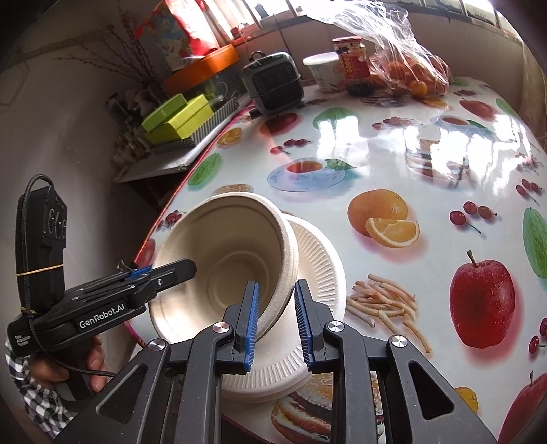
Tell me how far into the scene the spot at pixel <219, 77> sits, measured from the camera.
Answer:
56.2 cm
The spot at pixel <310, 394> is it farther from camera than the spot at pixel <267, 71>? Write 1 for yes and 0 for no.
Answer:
0
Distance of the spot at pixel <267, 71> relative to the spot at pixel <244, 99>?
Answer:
33.7 cm
